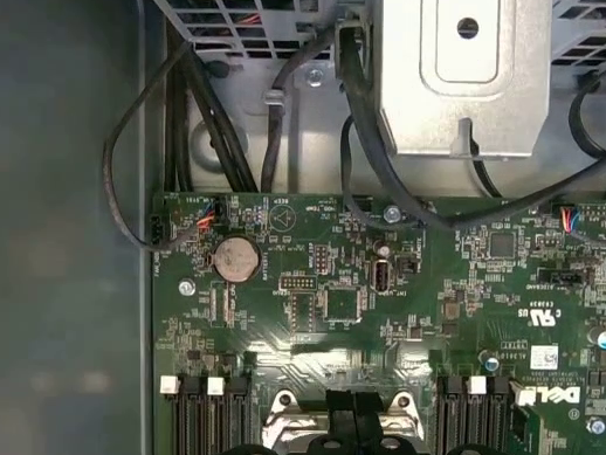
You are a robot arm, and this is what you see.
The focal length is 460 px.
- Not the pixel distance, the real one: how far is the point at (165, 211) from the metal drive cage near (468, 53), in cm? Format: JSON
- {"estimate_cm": 15.0}
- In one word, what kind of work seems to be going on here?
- Maintenance
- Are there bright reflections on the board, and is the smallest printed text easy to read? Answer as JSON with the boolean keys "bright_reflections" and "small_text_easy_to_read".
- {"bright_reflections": true, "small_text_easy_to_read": false}
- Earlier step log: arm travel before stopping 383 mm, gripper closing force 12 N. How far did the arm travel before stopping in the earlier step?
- The arm travelled 383 mm before stopping.
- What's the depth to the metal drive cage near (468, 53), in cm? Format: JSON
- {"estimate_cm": 13.1}
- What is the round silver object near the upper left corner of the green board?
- It is a coin cell battery.
